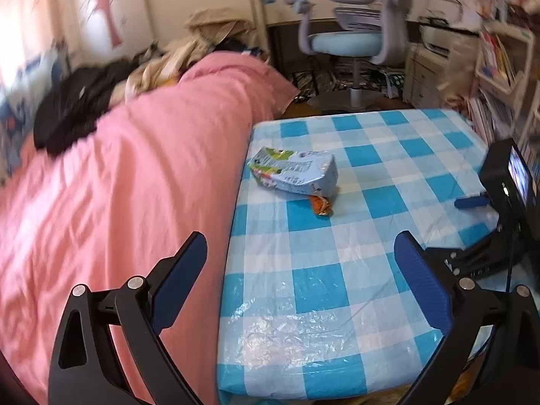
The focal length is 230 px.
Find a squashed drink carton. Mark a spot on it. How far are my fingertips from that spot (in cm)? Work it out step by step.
Where the fingertips would meet: pixel (299, 229), depth ≈ 13.1 cm
Squashed drink carton: pixel (292, 170), depth ≈ 31.7 cm
Forward = object depth − fingertip depth = 31.7 − 13.1 = 18.6 cm
Right of the fingertips ≈ -0.9 cm
Down from the fingertips ≈ -3.2 cm
Distance = √(forward² + right² + down²) = √(18.6² + (-0.9)² + (-3.2)²) = 18.9 cm
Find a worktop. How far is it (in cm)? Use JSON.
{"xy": [339, 286], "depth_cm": 22.9}
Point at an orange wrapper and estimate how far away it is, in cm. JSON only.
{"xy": [321, 204], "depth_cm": 30.4}
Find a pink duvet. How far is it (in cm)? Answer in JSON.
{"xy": [123, 187], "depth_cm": 29.9}
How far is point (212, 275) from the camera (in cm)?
23.3
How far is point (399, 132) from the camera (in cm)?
44.2
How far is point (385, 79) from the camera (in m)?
1.49
